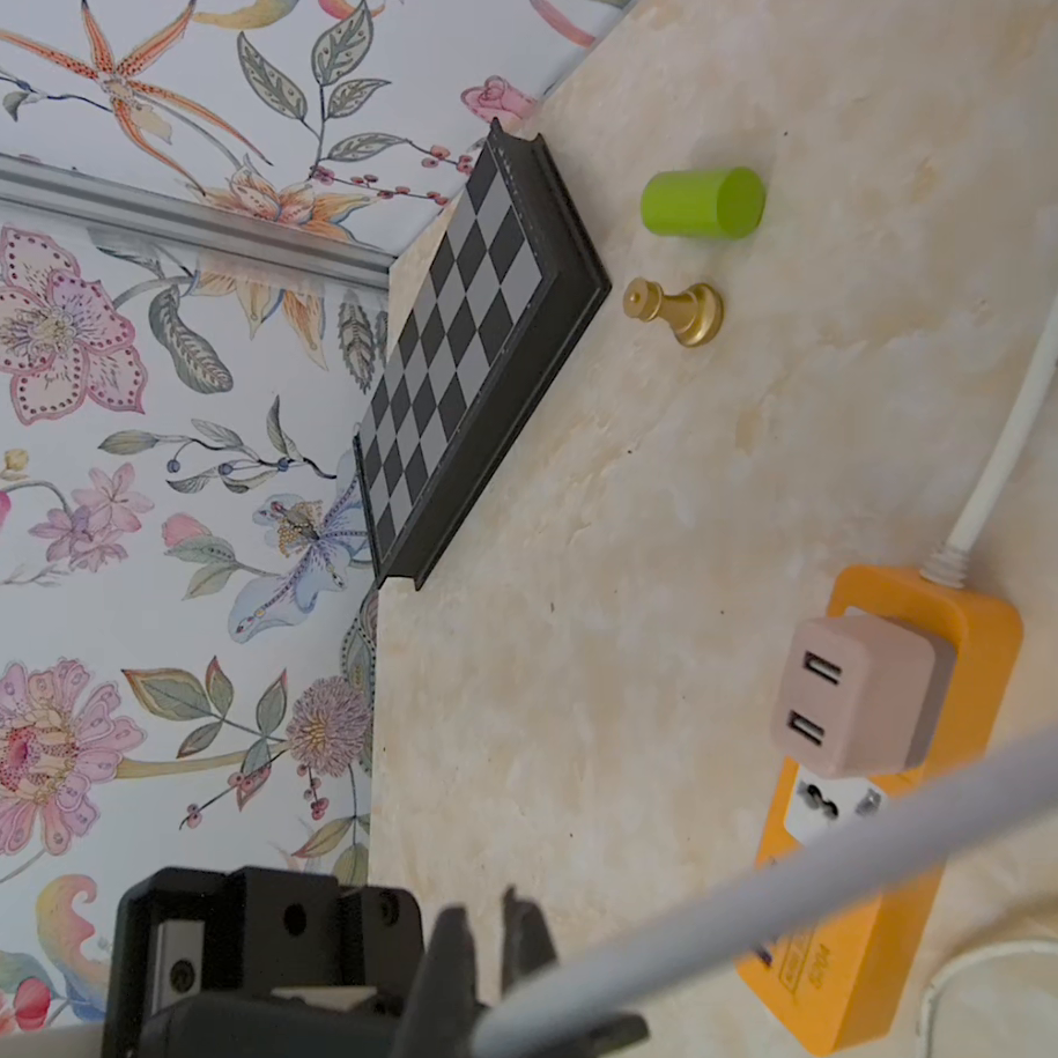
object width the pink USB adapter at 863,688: 51 millimetres.
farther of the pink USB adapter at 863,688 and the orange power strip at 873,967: The orange power strip.
